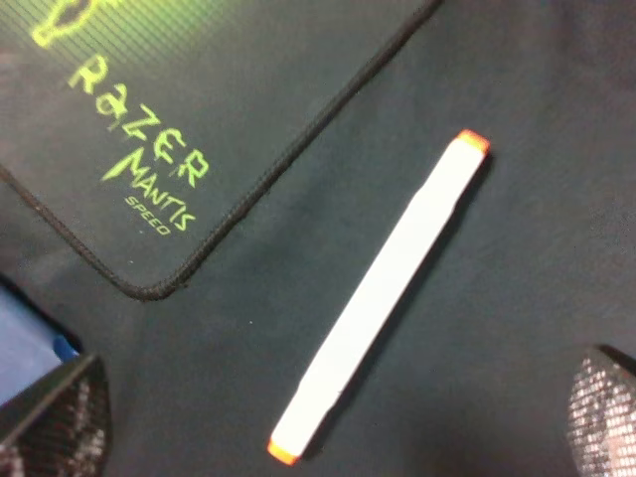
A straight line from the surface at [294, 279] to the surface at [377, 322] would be 1.6 inches long.
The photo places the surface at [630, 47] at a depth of 9.6 inches.
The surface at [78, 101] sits 10.6 inches from the camera.
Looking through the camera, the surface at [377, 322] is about 9.5 inches away.
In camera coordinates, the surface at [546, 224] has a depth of 9.7 inches.
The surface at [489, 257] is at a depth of 9.8 inches.
